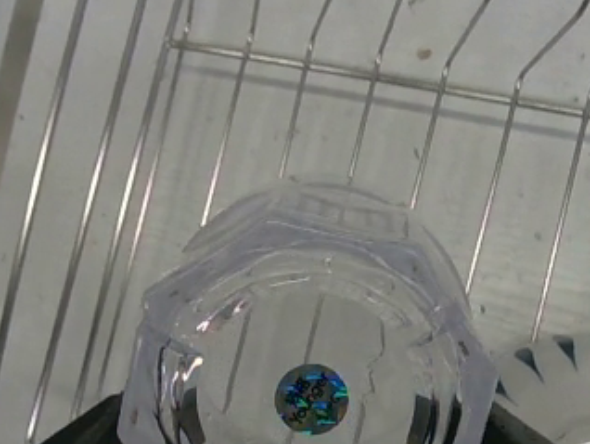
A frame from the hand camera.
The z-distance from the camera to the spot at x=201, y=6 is 37.9 cm.
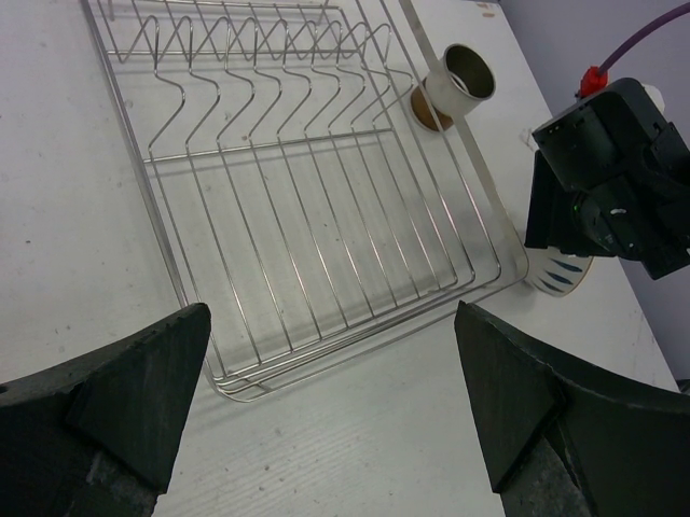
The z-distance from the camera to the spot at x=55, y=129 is 35.2 cm.
